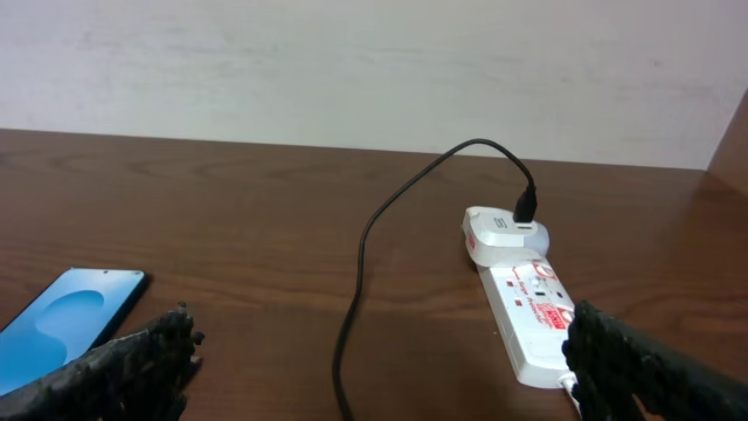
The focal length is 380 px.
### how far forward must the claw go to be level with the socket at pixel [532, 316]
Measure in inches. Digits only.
6.3

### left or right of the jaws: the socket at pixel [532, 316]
right

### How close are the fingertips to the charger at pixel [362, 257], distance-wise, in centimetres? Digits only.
29.0

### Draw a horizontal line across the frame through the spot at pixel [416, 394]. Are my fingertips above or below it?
above

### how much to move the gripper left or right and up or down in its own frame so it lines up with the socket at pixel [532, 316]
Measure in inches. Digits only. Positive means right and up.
4.9, -4.9

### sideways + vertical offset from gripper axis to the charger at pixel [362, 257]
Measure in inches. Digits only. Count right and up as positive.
-0.4, -5.2

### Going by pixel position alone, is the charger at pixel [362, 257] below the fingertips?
no

